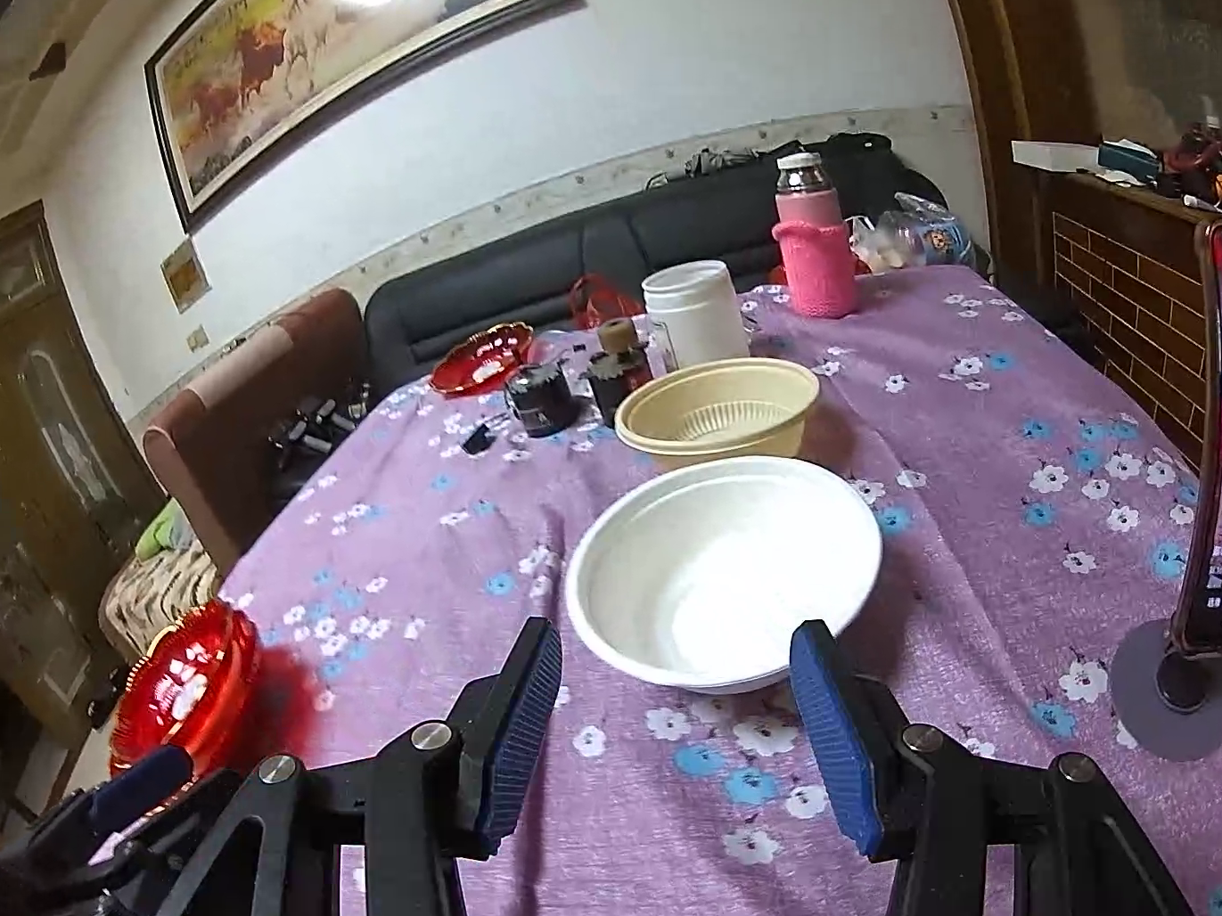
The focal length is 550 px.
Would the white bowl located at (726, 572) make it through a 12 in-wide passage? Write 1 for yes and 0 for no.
1

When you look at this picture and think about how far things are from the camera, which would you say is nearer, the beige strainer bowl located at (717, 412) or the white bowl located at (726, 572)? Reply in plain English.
Going with the white bowl.

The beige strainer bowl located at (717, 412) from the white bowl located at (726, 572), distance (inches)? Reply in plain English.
~6.9 in

